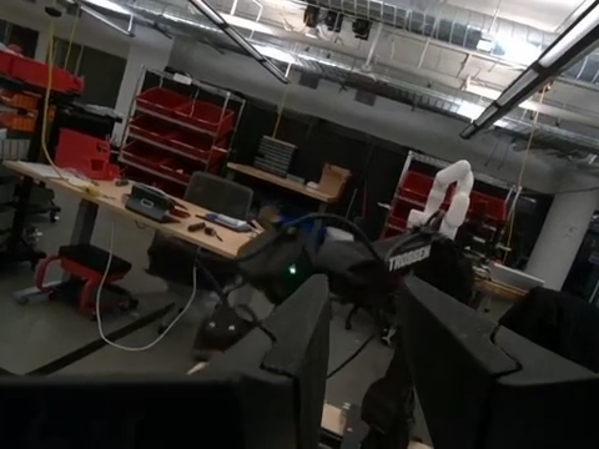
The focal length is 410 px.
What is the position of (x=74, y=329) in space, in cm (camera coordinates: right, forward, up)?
(-130.4, 242.1, -61.4)

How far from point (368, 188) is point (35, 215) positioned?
9.894 feet

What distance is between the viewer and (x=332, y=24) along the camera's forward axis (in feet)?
13.495

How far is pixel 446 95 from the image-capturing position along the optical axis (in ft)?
13.318

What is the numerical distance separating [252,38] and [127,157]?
6.541 ft

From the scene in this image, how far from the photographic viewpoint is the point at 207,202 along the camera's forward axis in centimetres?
286.5

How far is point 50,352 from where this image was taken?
85.35 inches

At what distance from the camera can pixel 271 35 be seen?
14.728 feet

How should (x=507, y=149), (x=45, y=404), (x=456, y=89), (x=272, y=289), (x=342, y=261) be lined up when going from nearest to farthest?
(x=45, y=404)
(x=272, y=289)
(x=342, y=261)
(x=456, y=89)
(x=507, y=149)

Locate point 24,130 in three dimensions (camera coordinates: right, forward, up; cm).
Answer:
(-165.9, 254.7, 57.0)

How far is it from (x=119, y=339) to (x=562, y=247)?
457.0 centimetres

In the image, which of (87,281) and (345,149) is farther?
(345,149)

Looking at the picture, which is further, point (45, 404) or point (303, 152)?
point (303, 152)

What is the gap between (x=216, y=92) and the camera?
4.706 metres

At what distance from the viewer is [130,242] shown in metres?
3.423

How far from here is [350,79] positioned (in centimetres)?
470.3

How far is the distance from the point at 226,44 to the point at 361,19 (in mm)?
1874

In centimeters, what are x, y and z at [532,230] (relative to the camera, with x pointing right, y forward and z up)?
(272.4, 452.7, -6.5)

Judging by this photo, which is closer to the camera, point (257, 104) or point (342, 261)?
point (342, 261)

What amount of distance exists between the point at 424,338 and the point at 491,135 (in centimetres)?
513.0

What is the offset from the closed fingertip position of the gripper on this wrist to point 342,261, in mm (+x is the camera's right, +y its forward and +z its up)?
(33, 358, -23)

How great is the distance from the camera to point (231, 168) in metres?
4.605

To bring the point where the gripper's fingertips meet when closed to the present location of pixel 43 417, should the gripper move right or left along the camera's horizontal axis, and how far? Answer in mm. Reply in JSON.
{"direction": "left", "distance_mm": 40}

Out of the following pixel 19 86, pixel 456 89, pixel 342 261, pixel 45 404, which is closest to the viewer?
pixel 45 404

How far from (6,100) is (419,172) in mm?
3363

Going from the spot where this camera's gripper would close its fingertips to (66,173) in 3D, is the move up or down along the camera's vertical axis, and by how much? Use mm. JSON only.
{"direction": "up", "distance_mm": 322}

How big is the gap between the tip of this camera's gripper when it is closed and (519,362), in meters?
0.053
